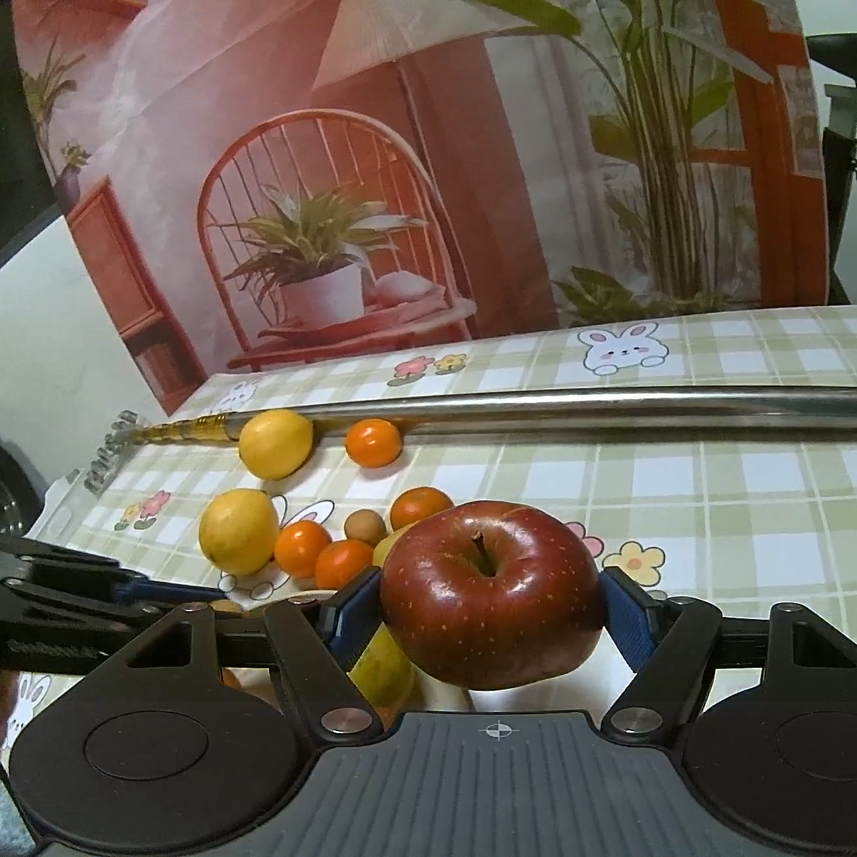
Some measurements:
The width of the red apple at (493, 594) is 0.056 meters.
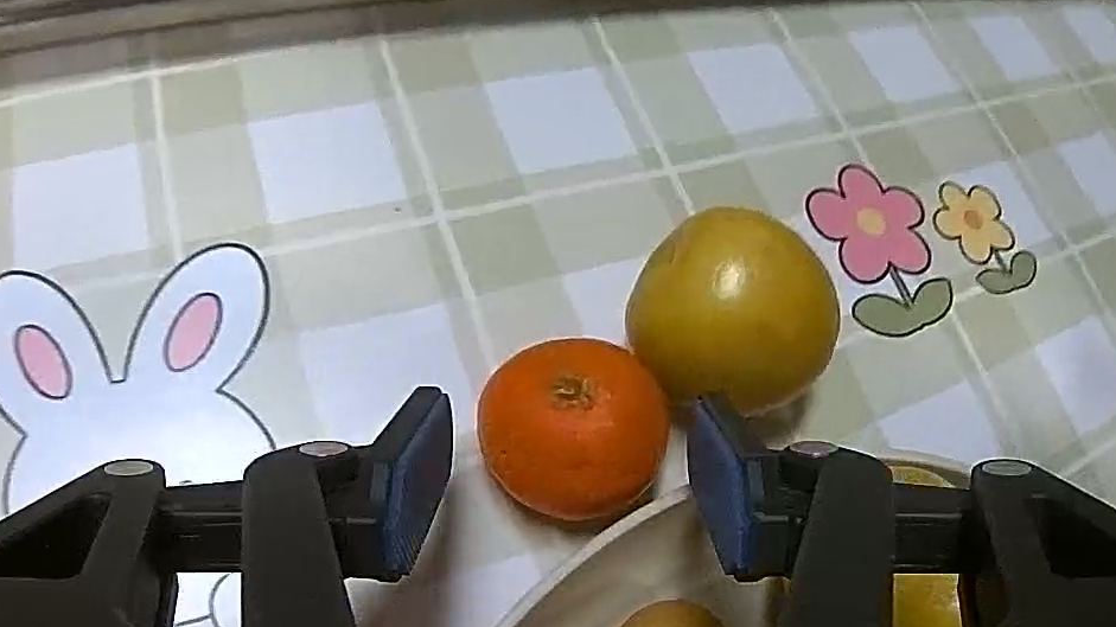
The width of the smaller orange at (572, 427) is 0.039 meters.
